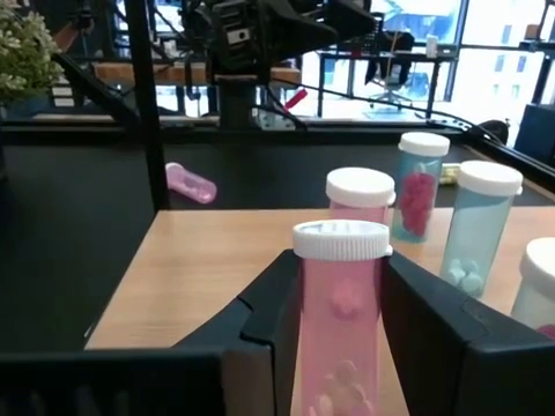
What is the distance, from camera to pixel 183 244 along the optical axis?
0.22 m

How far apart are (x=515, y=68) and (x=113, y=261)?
3917mm

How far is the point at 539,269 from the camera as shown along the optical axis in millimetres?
90

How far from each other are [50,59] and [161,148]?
0.911 ft

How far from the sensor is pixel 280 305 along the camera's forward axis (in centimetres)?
7.2

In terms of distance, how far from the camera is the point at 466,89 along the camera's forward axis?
3474 millimetres

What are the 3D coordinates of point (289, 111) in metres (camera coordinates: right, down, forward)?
(0.020, -0.150, 0.583)

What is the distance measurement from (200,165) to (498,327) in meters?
0.43

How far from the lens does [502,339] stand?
5.8cm

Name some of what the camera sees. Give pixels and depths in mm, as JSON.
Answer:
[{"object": "pink bottle", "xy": [339, 311], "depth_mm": 94}]

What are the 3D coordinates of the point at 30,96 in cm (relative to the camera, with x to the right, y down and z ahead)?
(-22.3, -10.1, 36.0)

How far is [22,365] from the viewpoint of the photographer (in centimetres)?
3.6

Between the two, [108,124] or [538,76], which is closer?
[108,124]

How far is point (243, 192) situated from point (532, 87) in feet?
12.21

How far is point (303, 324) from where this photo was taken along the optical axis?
3.82 inches

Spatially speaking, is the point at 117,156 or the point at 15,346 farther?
the point at 117,156

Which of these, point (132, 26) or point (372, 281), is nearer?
point (372, 281)

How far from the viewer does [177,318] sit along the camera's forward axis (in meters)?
0.16
